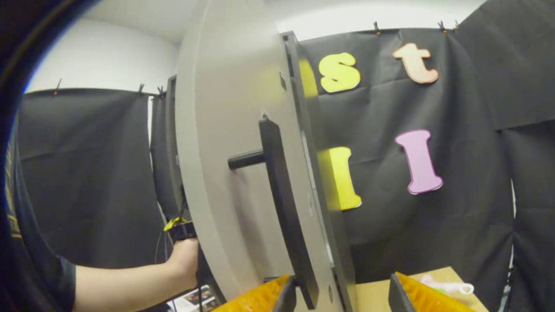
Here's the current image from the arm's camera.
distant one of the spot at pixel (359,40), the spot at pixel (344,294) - The spot at pixel (359,40)
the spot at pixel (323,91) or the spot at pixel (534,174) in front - The spot at pixel (534,174)
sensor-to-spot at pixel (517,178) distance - 50.5 cm
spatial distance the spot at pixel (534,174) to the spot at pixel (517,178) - 10.3 cm
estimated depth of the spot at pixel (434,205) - 70.7 cm
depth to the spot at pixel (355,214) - 83.1 cm
